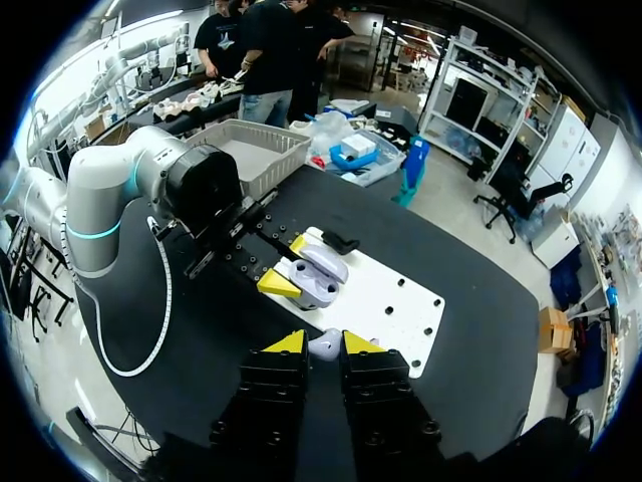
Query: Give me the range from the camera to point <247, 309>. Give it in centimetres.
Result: 31.3
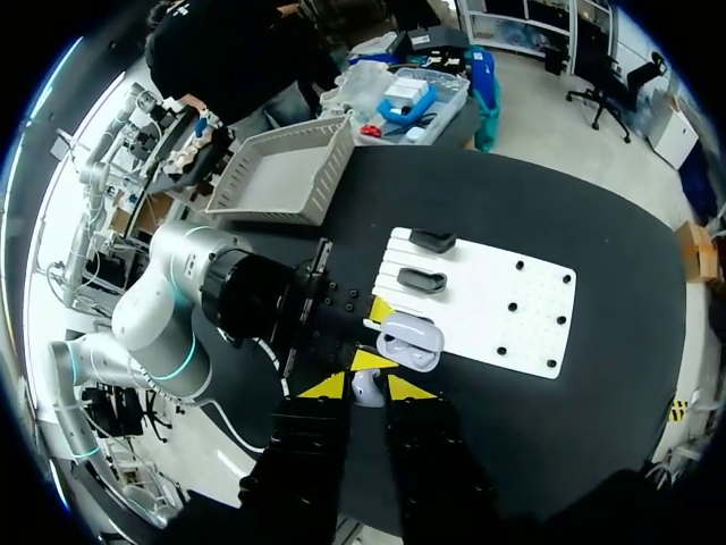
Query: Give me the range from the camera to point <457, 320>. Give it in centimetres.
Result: 30.4
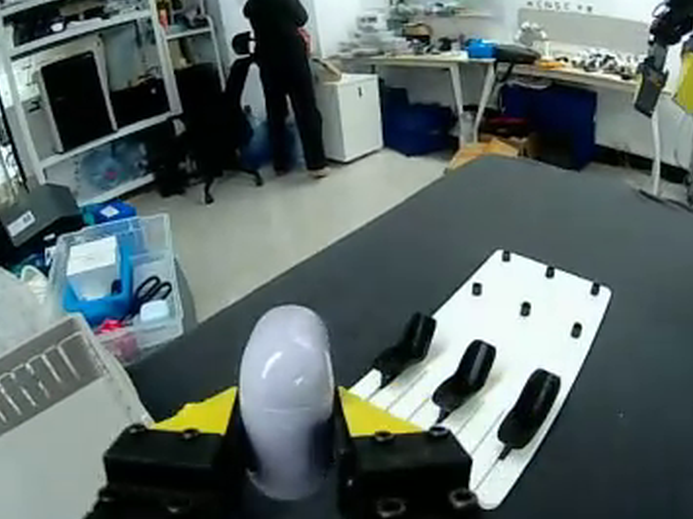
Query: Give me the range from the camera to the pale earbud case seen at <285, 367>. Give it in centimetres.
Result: 9.2
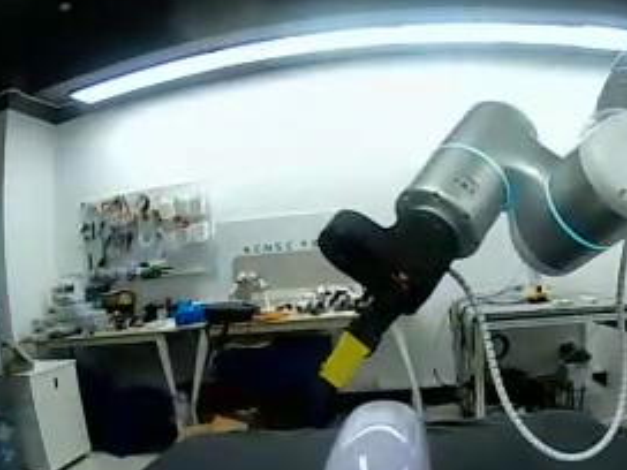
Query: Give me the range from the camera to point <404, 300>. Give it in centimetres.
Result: 38.9
